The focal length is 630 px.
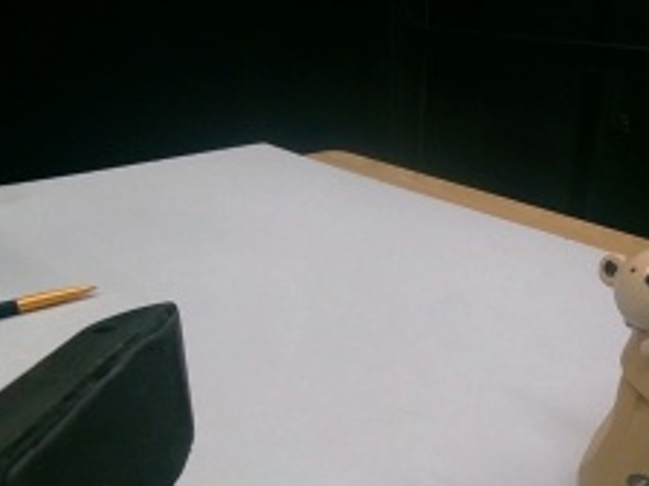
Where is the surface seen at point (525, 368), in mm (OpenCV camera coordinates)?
(98, 61, 293)

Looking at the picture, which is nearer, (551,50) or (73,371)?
(73,371)

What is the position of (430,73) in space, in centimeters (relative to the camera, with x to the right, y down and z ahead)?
(26.3, -41.4, 154.7)

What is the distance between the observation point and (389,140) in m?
1.618

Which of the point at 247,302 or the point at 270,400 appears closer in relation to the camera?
the point at 270,400

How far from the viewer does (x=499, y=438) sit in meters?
0.247

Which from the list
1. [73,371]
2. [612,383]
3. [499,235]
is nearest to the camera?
[73,371]

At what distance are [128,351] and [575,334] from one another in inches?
11.45

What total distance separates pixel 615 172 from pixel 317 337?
1504mm

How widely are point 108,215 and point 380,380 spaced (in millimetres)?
301

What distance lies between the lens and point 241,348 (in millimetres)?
324

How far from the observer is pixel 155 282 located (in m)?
0.400

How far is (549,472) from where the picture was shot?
0.225 meters

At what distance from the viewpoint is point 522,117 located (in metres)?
1.468

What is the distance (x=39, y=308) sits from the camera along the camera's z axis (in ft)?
1.224

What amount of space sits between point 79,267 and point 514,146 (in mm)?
1255

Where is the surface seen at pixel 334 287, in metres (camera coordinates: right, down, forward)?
(0.007, 0.027, 0.384)

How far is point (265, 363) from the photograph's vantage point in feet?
1.015

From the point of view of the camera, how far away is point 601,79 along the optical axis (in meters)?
1.444

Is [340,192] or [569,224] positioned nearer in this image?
[569,224]

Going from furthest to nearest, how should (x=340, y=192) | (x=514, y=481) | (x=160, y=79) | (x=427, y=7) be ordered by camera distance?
(x=427, y=7) → (x=160, y=79) → (x=340, y=192) → (x=514, y=481)

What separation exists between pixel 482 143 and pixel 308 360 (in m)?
1.246

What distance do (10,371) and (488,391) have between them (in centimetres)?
22.0
